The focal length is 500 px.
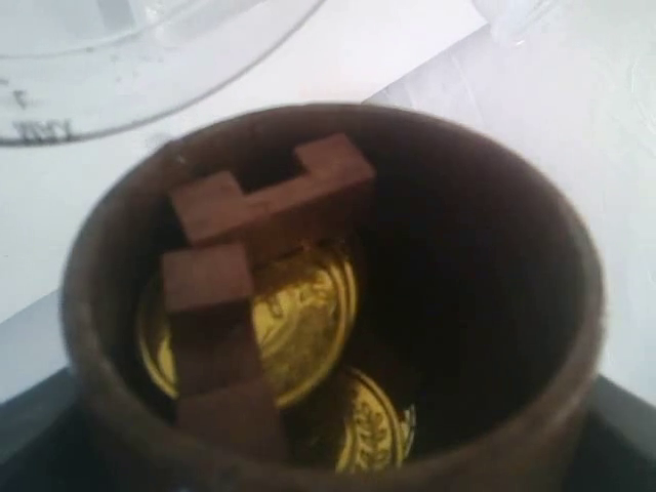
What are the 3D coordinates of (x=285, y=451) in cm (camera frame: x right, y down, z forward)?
(-0.5, 2.9, 6.4)

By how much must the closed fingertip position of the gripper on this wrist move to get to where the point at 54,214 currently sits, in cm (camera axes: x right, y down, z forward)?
(-21.1, -4.0, 27.3)

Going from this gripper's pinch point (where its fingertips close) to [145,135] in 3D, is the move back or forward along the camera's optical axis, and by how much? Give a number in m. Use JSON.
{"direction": "forward", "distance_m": 0.273}

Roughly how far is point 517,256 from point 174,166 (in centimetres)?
6.4

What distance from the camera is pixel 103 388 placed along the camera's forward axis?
0.062 meters

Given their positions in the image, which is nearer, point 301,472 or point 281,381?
point 301,472

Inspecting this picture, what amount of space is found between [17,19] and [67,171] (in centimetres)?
13.5

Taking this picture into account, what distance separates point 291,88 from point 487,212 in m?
0.453

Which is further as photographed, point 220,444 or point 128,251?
point 128,251

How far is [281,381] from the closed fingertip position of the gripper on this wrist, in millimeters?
38

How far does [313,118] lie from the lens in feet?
0.331

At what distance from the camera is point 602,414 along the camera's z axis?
69 millimetres

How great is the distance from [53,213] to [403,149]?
1.199 ft

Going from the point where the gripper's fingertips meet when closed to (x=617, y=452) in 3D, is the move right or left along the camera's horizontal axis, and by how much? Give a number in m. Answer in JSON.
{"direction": "right", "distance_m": 0.036}

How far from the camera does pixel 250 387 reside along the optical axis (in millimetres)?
74

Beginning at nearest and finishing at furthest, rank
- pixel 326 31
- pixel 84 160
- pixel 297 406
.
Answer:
pixel 297 406 → pixel 84 160 → pixel 326 31

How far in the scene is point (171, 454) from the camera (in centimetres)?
5.8

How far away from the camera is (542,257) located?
0.086m

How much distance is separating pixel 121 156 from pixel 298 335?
0.346m

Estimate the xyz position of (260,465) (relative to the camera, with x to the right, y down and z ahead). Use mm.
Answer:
(-8, 28, 59)

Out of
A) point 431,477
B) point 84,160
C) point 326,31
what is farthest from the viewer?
point 326,31

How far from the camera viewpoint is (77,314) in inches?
2.71

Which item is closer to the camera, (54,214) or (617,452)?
(617,452)

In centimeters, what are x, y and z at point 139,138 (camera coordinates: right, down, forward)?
(-14.4, -6.5, 39.1)

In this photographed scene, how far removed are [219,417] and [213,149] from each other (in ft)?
0.158

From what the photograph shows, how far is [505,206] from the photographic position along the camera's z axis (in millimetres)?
93

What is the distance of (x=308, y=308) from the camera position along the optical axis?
0.094 metres
